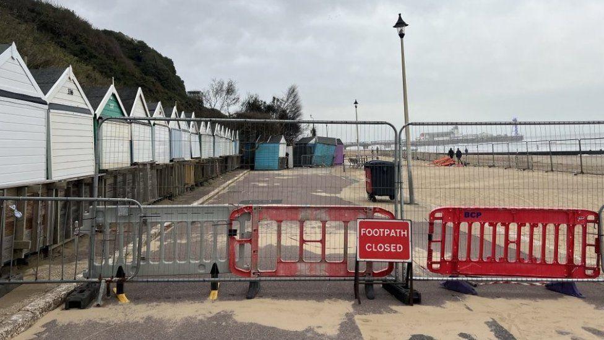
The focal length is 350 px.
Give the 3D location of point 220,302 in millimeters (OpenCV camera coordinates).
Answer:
(-1033, 1681, 4477)

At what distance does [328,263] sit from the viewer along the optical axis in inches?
193

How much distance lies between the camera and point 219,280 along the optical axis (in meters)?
4.65

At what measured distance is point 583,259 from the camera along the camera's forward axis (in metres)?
4.86

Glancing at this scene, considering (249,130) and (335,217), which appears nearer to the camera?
(335,217)

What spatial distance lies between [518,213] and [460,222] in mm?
859

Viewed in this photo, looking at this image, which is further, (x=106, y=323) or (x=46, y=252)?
(x=46, y=252)

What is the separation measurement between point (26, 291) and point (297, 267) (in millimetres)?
3583

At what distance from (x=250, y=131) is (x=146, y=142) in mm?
7126

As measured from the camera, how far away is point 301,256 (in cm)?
490

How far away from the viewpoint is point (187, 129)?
57.1 feet

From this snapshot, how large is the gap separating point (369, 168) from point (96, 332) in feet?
36.9

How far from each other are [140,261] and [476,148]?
825cm

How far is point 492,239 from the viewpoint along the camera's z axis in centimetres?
491

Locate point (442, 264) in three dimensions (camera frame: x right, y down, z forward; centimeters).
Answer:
(198, 132, 496)

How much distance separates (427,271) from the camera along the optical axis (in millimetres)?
5613

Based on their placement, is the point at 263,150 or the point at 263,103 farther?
the point at 263,103

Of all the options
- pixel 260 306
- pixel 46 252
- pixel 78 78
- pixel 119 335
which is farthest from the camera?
pixel 78 78

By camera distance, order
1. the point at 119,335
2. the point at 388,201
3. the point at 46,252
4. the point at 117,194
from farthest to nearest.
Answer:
the point at 388,201 > the point at 117,194 > the point at 46,252 > the point at 119,335

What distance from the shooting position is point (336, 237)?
314 inches

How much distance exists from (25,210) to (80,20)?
5811cm

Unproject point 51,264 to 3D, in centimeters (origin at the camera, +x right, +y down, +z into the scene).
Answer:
(-431, 162, 607)

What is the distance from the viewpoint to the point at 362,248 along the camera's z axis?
15.3 ft
